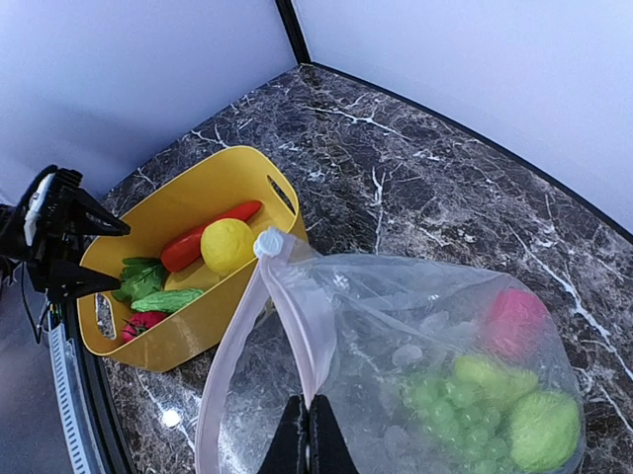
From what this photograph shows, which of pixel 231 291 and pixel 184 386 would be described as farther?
pixel 184 386

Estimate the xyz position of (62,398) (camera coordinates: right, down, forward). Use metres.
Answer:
(-0.406, 0.267, 0.418)

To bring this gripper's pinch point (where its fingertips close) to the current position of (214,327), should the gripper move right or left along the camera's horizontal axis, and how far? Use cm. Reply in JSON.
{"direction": "left", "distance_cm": 10.7}

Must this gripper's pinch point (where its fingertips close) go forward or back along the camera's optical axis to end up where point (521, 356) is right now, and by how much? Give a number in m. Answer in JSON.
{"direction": "forward", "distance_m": 0.167}

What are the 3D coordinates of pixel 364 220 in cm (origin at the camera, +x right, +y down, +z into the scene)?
(8.0, -2.4, 46.8)

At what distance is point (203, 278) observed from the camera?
0.481 m

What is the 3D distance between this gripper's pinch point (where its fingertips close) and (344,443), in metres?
0.028

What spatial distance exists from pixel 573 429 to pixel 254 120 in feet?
2.449

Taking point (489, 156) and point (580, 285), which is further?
point (489, 156)

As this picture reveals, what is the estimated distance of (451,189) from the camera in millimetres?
457

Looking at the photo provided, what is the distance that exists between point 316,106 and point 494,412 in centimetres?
63.0

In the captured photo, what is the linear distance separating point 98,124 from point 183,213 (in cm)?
42.2

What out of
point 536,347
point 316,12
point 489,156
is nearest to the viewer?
point 536,347

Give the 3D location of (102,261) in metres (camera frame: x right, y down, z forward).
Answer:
(-0.306, 0.035, 0.442)

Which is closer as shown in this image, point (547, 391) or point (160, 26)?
point (547, 391)

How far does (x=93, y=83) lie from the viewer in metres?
0.606

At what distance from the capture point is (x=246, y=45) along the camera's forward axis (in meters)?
0.768

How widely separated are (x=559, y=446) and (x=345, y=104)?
0.655 meters

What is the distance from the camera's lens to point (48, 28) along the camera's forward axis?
0.471 m

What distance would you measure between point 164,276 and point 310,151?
0.327m

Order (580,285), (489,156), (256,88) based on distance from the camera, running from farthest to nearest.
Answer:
(256,88), (489,156), (580,285)

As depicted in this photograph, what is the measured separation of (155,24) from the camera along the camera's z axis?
611mm

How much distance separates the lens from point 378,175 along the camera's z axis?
1.675 ft

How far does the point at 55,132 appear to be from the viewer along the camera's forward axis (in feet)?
2.003

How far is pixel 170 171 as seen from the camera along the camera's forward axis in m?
0.690

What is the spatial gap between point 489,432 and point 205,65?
0.882m

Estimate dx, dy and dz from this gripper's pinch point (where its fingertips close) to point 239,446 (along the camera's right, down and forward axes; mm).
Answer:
(-77, 185, 235)
